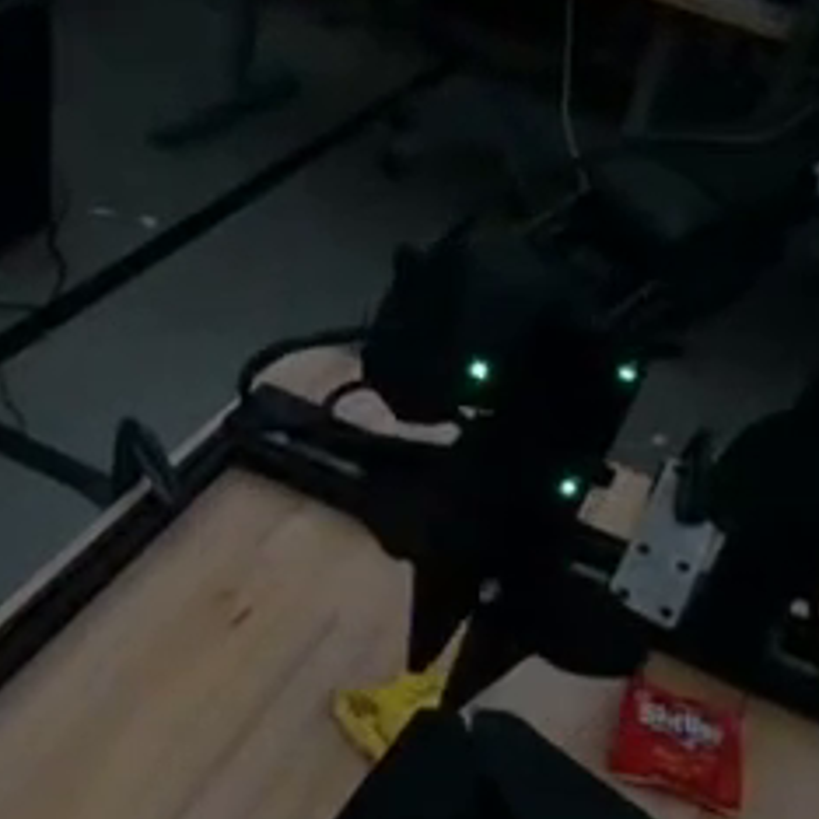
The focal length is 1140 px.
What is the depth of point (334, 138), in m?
3.324
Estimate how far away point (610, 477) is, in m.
0.547
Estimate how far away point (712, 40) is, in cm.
271.0
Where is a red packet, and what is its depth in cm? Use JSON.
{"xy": [673, 754], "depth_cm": 68.3}
